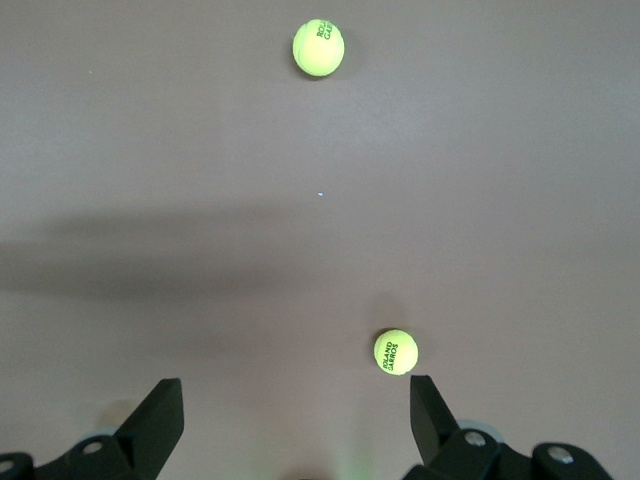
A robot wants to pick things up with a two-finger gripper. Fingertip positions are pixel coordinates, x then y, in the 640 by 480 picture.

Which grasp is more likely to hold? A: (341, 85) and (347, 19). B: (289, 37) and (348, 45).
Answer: B

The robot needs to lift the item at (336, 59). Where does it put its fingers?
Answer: [[286, 45], [350, 56]]

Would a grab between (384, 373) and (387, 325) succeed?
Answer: Yes

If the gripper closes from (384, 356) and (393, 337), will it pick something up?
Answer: No

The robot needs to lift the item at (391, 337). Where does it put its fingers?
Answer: [[369, 360], [419, 337]]

